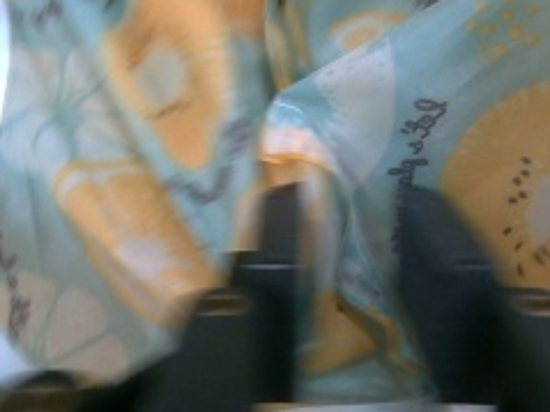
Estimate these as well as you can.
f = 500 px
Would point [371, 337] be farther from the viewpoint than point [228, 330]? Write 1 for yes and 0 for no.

1

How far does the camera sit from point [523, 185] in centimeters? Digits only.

10.0

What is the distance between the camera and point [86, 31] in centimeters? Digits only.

14.1

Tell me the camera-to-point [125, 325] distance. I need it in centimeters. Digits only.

10.7

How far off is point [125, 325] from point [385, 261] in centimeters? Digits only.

5.5

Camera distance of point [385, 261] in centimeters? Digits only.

9.9

